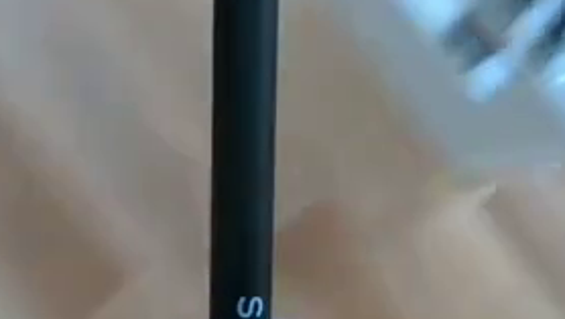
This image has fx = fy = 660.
quick check: the black pen located at x=246, y=118 or the spot at pixel x=163, y=90 closer to cam?
black pen located at x=246, y=118
Does the spot at pixel x=263, y=232 appear deeper in the image than the spot at pixel x=377, y=220?
no
What is the Euclidean distance between the spot at pixel x=263, y=232 and the black pen located at x=246, y=118 (millimeters)? Digits only.
17
Depth of the spot at pixel x=561, y=192 from the viewer (millimeters)? Digits only.
311
In this picture, how far from the camera is the spot at pixel x=509, y=309 (millimeters)? Digits only.
287
Next, the distance between the spot at pixel x=377, y=220 and the spot at pixel x=163, y=90. Give it in millimeters. Digits only.
101
Could you estimate how far the spot at pixel x=395, y=317 is from the camera (millimeters)? Digits only.
268
